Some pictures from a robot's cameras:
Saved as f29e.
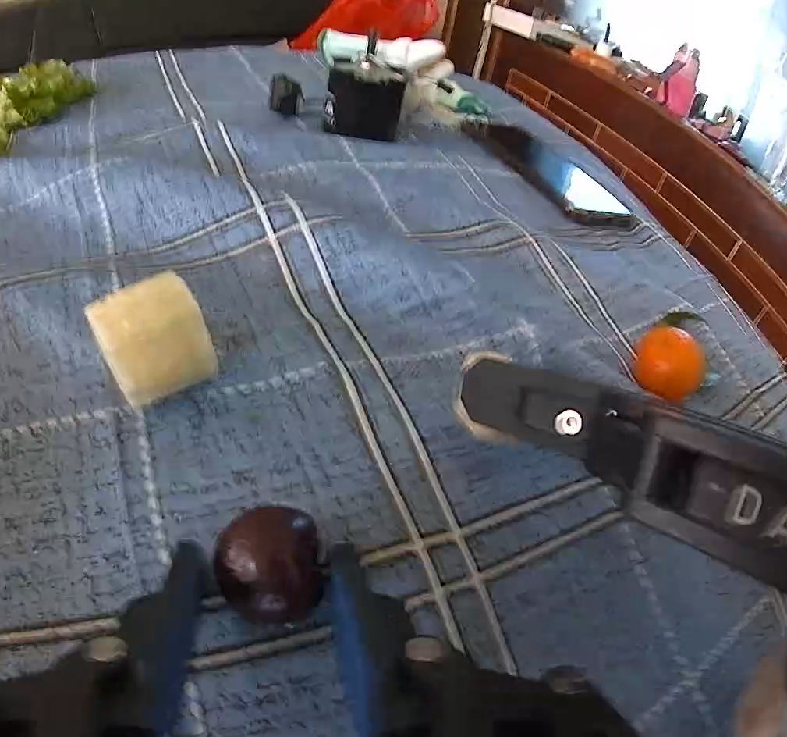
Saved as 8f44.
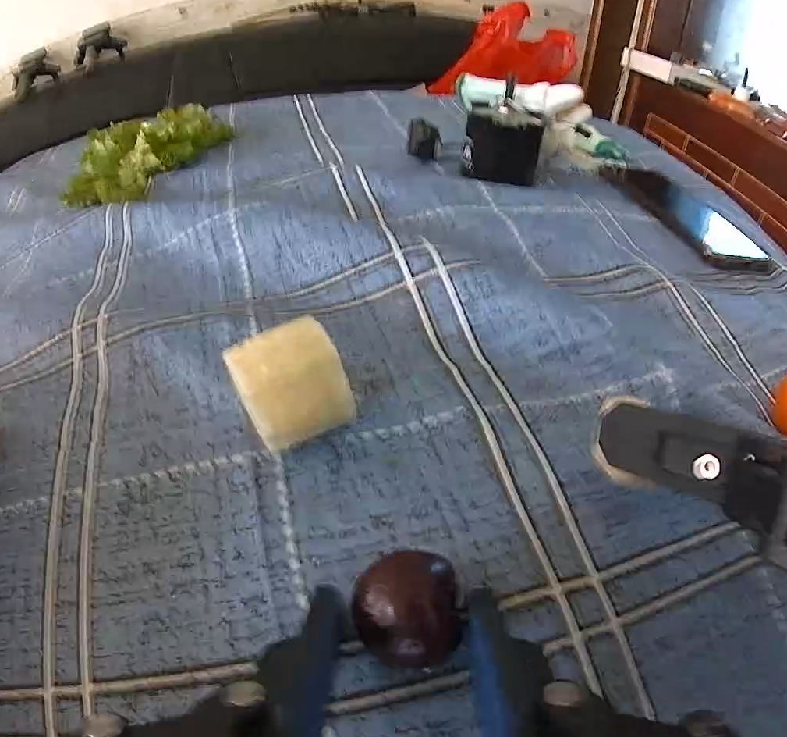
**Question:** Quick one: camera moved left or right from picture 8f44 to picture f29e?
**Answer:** Right

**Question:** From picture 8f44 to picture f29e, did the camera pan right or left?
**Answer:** Right

